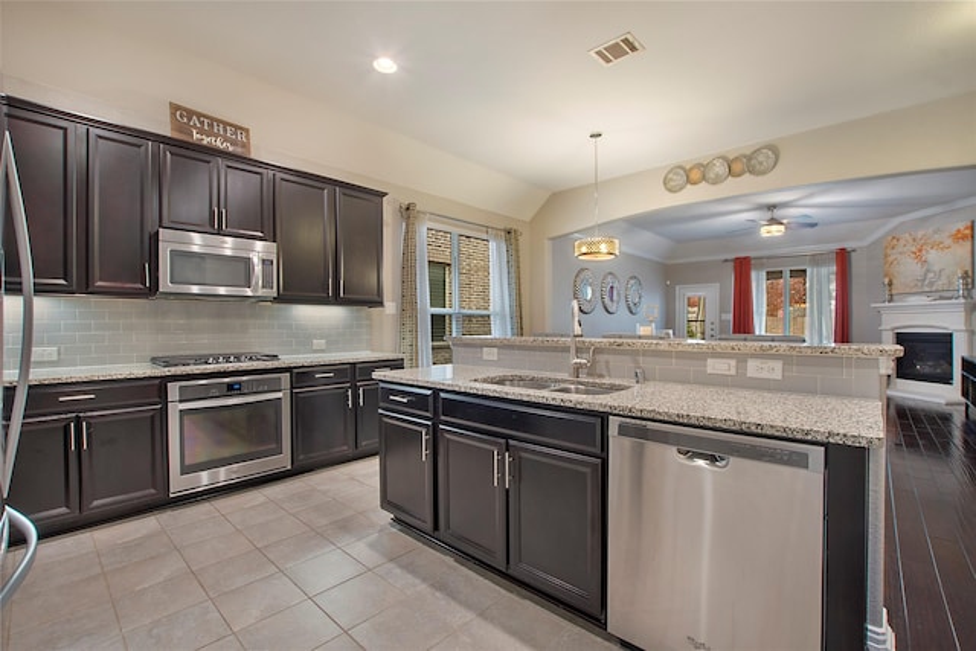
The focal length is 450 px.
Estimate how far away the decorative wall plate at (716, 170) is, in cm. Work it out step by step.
Opposite edges: (716, 156), (716, 184)
True size ≈ 29.9 cm
Apparent size = 184 - 156 = 28 px
Depth = focal length · true size / apparent size = 450 · 29.9 / 28 = 480.5 cm
